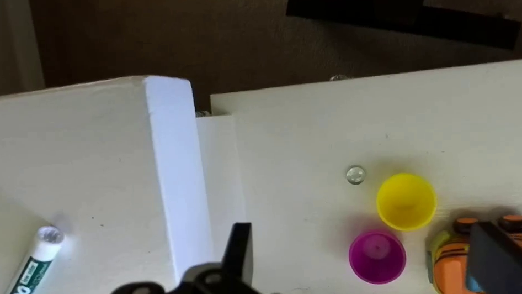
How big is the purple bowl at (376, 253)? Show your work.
True size: about 6.1 cm
Opposite edges: (349, 257), (405, 257)
Size in pixels = 405 - 349 = 56 px
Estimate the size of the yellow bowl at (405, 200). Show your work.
True size: about 6.0 cm
Opposite edges: (376, 202), (436, 202)
Size in pixels = 436 - 376 = 60 px
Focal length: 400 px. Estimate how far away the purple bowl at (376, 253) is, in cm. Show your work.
Distance = focal length * true size / size in pixels = 400 * 6.1 / 56 = 43.6 cm
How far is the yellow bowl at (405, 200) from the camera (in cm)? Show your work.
Distance = focal length * true size / size in pixels = 400 * 6.0 / 60 = 40.0 cm
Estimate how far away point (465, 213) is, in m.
0.433
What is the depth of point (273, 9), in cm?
128.6
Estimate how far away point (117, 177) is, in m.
0.274
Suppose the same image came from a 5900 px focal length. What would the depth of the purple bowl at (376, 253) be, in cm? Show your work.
Distance = focal length * true size / size in pixels = 5900 * 6.1 / 56 = 642.7 cm
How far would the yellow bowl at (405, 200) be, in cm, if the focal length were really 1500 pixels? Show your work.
Distance = focal length * true size / size in pixels = 1500 * 6.0 / 60 = 150.0 cm
